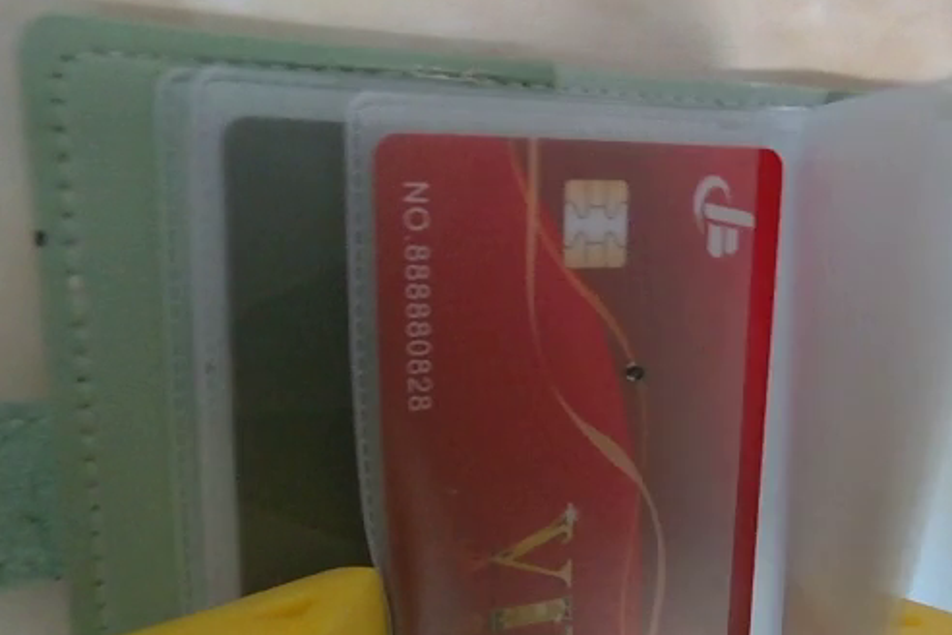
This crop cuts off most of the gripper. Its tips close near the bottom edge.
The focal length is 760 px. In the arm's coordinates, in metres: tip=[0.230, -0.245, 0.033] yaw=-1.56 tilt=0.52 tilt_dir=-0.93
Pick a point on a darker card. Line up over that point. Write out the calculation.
Darker card: pixel (289, 366)
Going straight down, the gripper lands at: (570, 590)
Error right in the picture ≈ -0.033 m
Error up in the picture ≈ 0.031 m
Picture right, in the arm's axes = (cos(yaw), sin(yaw)) = (cos(-1.56), sin(-1.56)) = (0.011, -1.000)
Picture up, in the arm's axes = (-sin(yaw), cos(yaw)) = (1.000, 0.011)
Move = error right × picture right + error up × picture up = -0.033 × (0.011, -1.000) + 0.031 × (1.000, 0.011) = (0.031, 0.033) m
Goal = tip + move = (0.230, -0.245) + (0.031, 0.033) = (0.261, -0.212) m
Length of the move = √(0.031² + 0.033²) = 0.045 m
Lined up to begin with (within 0.02 m)? 0.045 ≥ 0.02, so no
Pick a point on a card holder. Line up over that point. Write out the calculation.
Card holder: pixel (93, 250)
Going straight down, the gripper lands at: (570, 590)
Error right in the picture ≈ -0.052 m
Error up in the picture ≈ 0.045 m
Picture right, in the arm's axes = (cos(yaw), sin(yaw)) = (cos(-1.56), sin(-1.56)) = (0.011, -1.000)
Picture up, in the arm's axes = (-sin(yaw), cos(yaw)) = (1.000, 0.011)
Move = error right × picture right + error up × picture up = -0.052 × (0.011, -1.000) + 0.045 × (1.000, 0.011) = (0.044, 0.052) m
Goal = tip + move = (0.230, -0.245) + (0.044, 0.052) = (0.274, -0.193) m
Length of the move = √(0.044² + 0.052²) = 0.068 m
Lined up to begin with (within 0.02 m)? 0.068 ≥ 0.02, so no
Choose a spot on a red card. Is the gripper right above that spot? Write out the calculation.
Red card: pixel (579, 446)
Going straight down, the gripper lands at: (570, 590)
Error right in the picture ≈ 0.001 m
Error up in the picture ≈ 0.019 m
Picture right, in the arm's axes = (cos(yaw), sin(yaw)) = (cos(-1.56), sin(-1.56)) = (0.011, -1.000)
Picture up, in the arm's axes = (-sin(yaw), cos(yaw)) = (1.000, 0.011)
Move = error right × picture right + error up × picture up = 0.001 × (0.011, -1.000) + 0.019 × (1.000, 0.011) = (0.019, -0.001) m
Goal = tip + move = (0.230, -0.245) + (0.019, -0.001) = (0.249, -0.246) m
Length of the move = √(0.019² + (-0.001)²) = 0.019 m
Lined up (within 0.02 m)? 0.019 < 0.02, so yes
